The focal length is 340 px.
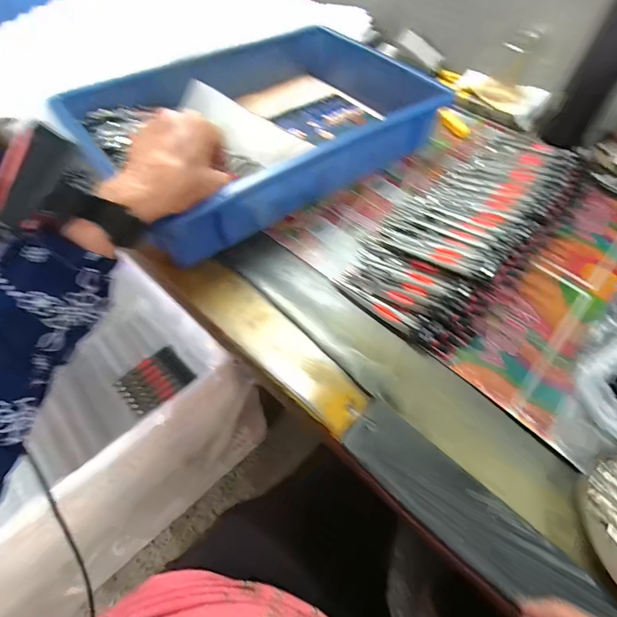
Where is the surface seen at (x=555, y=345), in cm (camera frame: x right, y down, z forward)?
(23.4, 3.5, 32.6)

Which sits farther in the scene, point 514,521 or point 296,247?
point 296,247

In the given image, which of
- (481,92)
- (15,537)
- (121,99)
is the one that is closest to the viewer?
(15,537)

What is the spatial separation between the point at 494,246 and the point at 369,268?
0.125m

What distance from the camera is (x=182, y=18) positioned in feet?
2.469

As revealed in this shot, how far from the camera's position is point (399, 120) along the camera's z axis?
41.8cm

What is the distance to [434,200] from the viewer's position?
0.417m

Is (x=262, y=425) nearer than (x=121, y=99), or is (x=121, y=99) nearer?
(x=121, y=99)

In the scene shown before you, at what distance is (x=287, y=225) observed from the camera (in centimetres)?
39.7

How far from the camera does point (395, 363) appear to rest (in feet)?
1.024

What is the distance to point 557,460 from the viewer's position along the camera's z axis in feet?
0.865

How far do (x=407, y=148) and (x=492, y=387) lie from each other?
32.7 centimetres

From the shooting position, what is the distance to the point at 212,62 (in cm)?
47.1

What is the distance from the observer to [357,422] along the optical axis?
0.279 meters

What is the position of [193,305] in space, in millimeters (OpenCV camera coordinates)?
(-110, -3, 329)

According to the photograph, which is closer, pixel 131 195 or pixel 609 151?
pixel 131 195

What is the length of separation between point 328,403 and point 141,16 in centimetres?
88.0

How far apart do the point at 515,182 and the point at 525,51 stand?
27.6cm

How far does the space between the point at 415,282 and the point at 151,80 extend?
1.384ft

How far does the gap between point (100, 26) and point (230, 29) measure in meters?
0.263

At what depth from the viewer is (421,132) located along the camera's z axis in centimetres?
45.5

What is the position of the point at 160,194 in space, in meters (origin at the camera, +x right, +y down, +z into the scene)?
(-0.112, -0.086, 0.260)

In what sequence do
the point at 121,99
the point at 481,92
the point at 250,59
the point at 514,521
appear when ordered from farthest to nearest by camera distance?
the point at 481,92 → the point at 250,59 → the point at 121,99 → the point at 514,521
